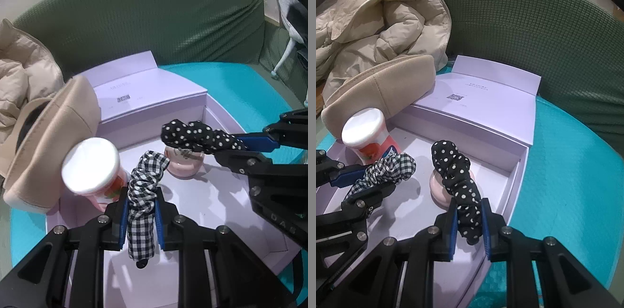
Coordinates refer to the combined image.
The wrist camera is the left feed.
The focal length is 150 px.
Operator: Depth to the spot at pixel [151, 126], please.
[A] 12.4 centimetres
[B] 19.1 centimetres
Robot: B
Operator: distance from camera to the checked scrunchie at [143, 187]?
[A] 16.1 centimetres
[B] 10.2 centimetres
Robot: B
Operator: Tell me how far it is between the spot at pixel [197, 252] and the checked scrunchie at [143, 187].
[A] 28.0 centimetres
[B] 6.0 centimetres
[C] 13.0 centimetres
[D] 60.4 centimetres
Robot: B
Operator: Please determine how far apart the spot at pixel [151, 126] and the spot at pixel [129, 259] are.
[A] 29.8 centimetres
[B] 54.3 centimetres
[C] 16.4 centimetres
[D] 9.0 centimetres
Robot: C
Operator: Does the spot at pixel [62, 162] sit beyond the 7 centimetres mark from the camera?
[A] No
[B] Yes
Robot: B
